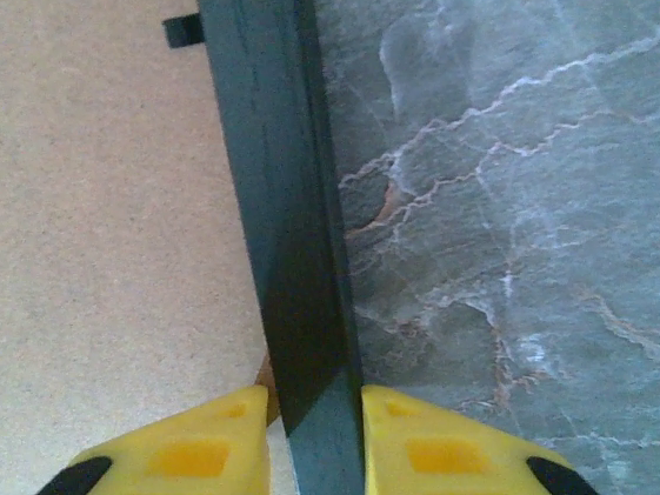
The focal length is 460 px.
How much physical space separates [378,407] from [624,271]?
52 millimetres

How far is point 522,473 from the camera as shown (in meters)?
0.061

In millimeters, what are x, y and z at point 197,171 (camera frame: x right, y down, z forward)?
(-26, -15, 88)

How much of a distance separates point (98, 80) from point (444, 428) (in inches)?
3.40

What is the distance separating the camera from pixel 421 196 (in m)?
0.086

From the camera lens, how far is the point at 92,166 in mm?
90

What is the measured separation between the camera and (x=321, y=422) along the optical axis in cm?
9.1

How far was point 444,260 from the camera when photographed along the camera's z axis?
90mm

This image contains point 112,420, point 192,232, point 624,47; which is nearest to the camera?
point 624,47

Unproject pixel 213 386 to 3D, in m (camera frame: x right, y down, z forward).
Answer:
(-0.027, 0.032, 0.107)

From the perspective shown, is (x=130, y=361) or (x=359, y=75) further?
(x=130, y=361)

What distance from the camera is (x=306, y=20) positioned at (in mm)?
69

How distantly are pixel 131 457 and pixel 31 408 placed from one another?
0.241ft

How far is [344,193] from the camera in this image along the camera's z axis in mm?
87

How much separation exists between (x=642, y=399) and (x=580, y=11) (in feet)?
0.252

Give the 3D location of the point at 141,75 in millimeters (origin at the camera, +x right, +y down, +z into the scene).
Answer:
(-35, -32, 83)

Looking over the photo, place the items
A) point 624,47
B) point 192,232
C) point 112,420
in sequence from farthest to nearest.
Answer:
point 112,420 > point 192,232 > point 624,47

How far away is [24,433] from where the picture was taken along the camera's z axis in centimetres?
12.0

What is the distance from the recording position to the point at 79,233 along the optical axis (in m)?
0.096

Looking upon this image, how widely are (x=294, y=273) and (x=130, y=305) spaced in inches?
1.77

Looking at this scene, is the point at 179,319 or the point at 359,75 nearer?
the point at 359,75

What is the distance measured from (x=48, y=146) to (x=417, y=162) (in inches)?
2.86
